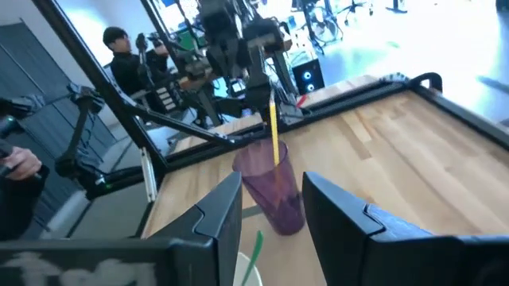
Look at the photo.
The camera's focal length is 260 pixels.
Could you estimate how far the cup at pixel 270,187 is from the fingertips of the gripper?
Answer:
272 mm
